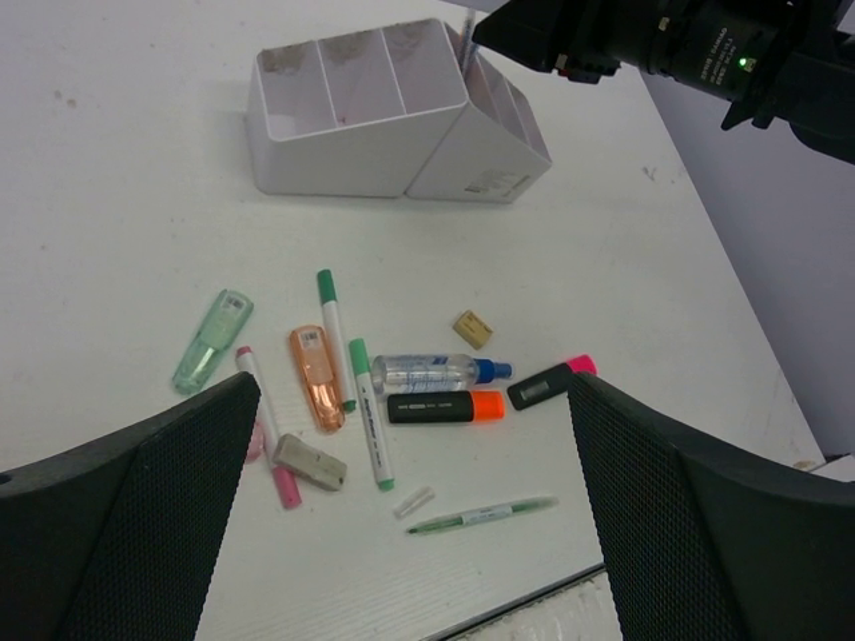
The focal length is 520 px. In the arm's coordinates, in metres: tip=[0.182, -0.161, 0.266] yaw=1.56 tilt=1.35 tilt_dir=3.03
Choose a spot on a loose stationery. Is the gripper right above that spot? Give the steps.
Loose stationery: at (445, 406)
Spot straight below the gripper: (262, 520)
Offset right in the image ≈ 0.134 m
Offset up in the image ≈ 0.096 m
Image right, in the arm's axes = (cos(yaw), sin(yaw)) = (cos(1.56), sin(1.56)) = (0.011, 1.000)
Image up, in the arm's axes = (-sin(yaw), cos(yaw)) = (-1.000, 0.011)
Move = offset right × image right + offset up × image up = 0.134 × (0.011, 1.000) + 0.096 × (-1.000, 0.011) = (-0.095, 0.135) m
Goal = tip + move = (0.182, -0.161) + (-0.095, 0.135) = (0.087, -0.026) m
Distance to move = √((-0.095)² + 0.135²) = 0.165 m
Lined up (within 0.02 m)? 0.165 ≥ 0.02, so no
